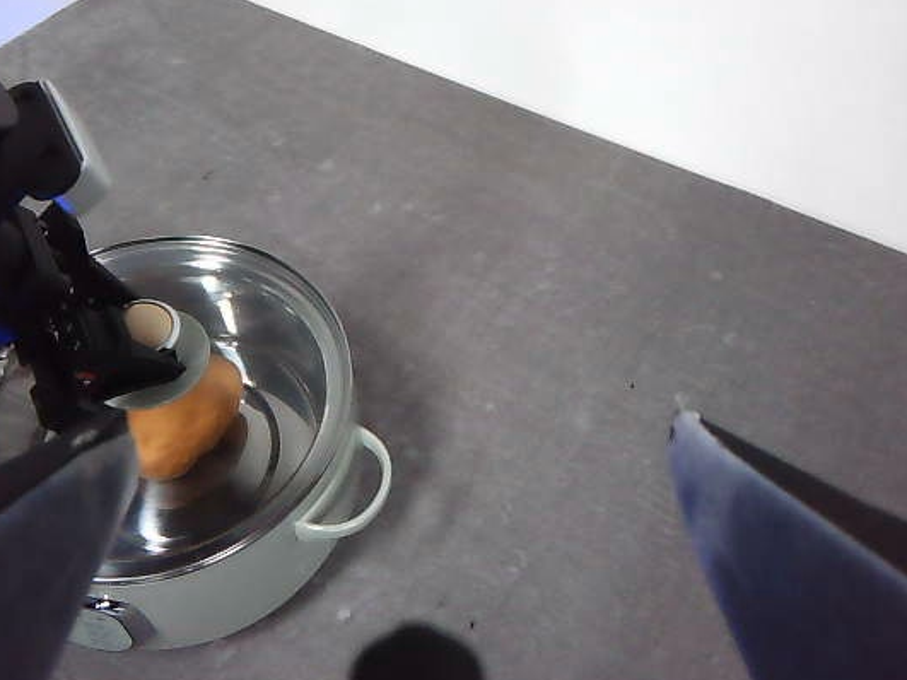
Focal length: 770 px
[request] If the robot turned its wrist camera as little as possible so that the lid at 274,334 ended up dead centre, would it turn right or left?
[reply] left
[request] If this photo were cropped to just its left half, would most of the potato at 188,417 survive the crop?
[reply] yes
